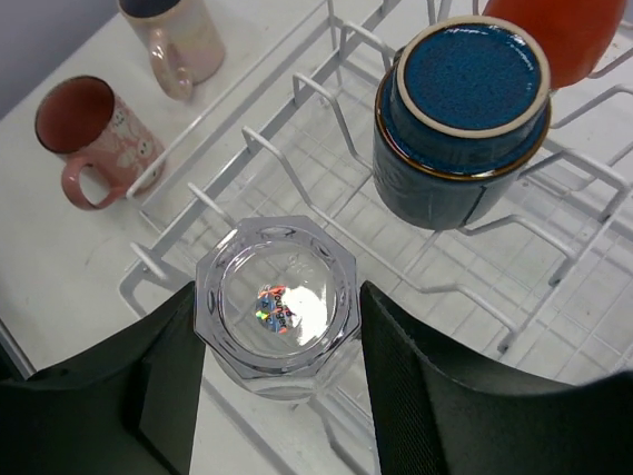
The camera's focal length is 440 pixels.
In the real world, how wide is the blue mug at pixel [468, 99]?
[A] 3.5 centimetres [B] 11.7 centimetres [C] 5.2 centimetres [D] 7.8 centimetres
C
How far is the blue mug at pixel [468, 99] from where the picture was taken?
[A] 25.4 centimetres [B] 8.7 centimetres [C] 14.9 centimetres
C
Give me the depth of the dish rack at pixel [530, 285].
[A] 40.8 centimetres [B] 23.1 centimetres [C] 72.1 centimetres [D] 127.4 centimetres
A
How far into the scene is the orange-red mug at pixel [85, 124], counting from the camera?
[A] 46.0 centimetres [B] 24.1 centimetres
A
